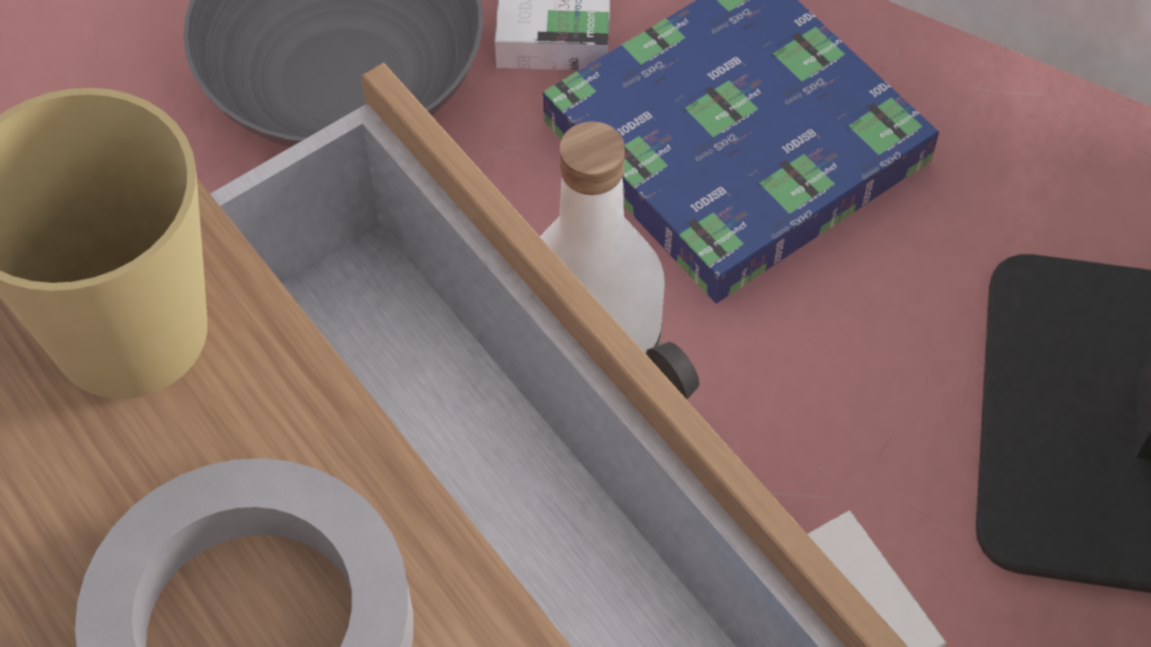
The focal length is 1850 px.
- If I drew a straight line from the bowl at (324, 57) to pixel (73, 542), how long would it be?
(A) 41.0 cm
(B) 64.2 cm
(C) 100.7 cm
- B
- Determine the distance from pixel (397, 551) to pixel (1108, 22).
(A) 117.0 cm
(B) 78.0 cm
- B
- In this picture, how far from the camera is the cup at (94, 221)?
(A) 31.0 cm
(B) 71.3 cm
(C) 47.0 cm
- B
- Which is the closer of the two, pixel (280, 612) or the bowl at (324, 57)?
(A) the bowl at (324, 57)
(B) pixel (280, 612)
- B
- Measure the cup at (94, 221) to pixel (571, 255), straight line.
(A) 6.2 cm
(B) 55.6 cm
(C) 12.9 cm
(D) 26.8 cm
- D
